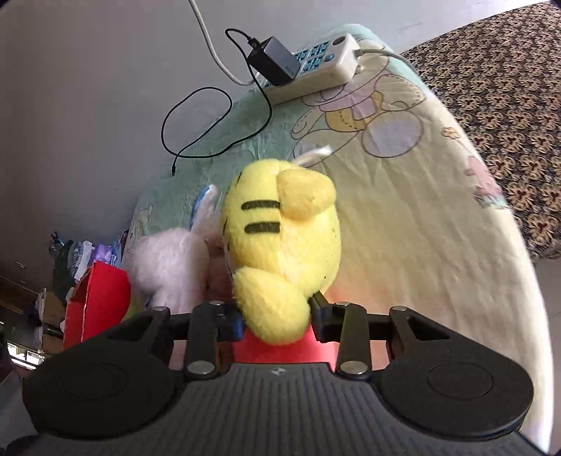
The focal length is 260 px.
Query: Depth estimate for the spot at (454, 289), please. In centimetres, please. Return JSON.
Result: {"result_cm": 14.3}
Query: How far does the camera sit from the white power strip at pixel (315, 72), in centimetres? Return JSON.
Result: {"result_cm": 31.0}
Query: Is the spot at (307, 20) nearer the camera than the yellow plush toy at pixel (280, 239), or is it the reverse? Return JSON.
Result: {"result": "yellow plush toy at pixel (280, 239)"}
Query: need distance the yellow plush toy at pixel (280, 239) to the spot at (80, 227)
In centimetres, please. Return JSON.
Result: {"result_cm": 113.9}
